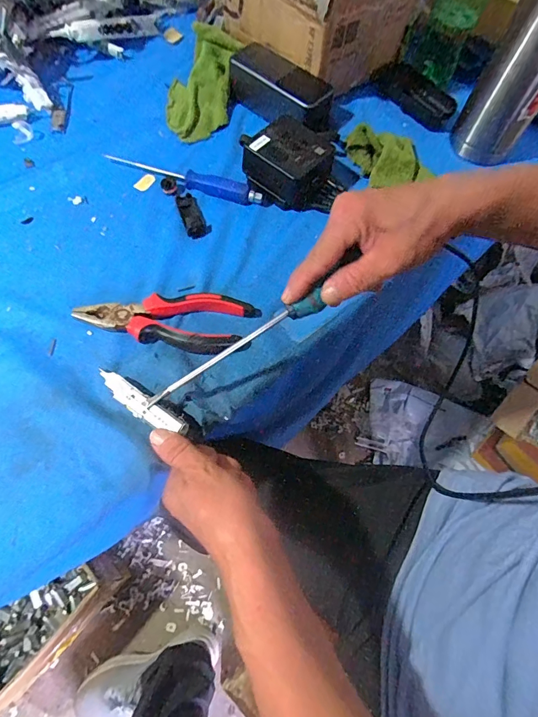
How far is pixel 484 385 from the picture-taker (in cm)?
98.0

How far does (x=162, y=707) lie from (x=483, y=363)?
3.074 feet

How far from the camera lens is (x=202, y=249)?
1.402 feet

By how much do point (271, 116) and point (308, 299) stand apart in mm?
327

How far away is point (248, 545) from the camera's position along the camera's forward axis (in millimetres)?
260

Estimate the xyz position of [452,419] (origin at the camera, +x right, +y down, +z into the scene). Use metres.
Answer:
(0.462, 0.155, 0.997)

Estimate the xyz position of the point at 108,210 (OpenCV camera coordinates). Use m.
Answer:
(-0.177, -0.163, 0.443)

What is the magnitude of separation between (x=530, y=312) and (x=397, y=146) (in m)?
0.64

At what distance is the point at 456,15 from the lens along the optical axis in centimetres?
49.7

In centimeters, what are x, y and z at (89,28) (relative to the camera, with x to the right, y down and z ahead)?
(-23.0, -42.2, 52.1)

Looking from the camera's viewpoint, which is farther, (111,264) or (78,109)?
(78,109)

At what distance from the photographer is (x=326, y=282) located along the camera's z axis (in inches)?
12.17

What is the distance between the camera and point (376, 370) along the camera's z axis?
40.54 inches

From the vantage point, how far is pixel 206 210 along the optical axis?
44.9 cm

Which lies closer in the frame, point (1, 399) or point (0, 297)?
point (1, 399)

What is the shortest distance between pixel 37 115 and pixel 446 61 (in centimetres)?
52.2

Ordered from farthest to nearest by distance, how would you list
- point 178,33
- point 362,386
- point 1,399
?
point 362,386 → point 178,33 → point 1,399

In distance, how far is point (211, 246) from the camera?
1.413 ft

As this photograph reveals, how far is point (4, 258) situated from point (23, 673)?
0.66 m

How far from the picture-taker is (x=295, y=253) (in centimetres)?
43.6

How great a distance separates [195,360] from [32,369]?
0.477 feet

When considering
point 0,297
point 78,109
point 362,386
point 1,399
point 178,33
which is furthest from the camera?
point 362,386

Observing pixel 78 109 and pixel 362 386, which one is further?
pixel 362 386
